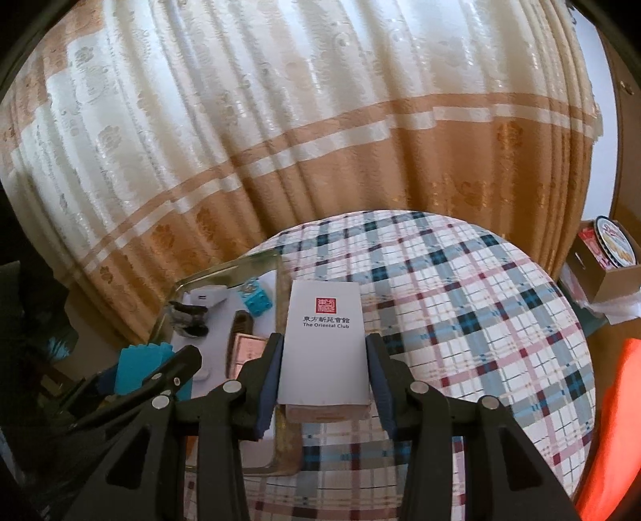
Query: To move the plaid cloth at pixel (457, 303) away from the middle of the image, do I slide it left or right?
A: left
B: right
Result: B
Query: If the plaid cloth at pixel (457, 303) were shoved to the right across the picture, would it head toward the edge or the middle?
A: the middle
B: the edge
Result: B
